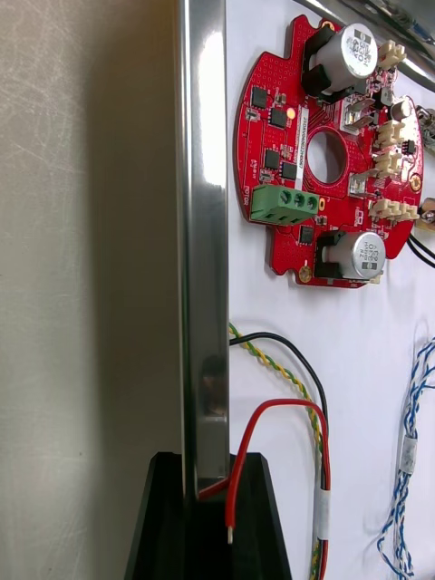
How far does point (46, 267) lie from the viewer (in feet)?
0.340

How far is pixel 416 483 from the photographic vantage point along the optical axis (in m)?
0.224

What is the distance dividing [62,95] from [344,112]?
0.114 metres

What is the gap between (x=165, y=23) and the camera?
11.5 centimetres

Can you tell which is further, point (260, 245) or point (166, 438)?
point (260, 245)

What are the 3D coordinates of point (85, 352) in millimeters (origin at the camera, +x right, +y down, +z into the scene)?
(-39, 20, 112)

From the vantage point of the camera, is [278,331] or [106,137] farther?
[278,331]

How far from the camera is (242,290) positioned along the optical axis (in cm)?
15.0

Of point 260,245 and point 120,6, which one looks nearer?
point 120,6

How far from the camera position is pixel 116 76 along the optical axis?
0.356 ft

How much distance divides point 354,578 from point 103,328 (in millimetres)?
214

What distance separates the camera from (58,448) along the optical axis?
111 mm

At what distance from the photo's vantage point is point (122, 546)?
0.413 feet

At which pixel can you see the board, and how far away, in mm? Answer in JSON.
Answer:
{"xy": [332, 153], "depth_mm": 159}

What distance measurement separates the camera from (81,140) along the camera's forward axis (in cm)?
10.5

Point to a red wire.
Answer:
(279, 401)

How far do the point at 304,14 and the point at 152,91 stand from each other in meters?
0.078

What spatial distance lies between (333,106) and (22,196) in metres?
0.128

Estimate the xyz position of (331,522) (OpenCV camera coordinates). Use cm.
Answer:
(6.6, 12.7, 19.2)
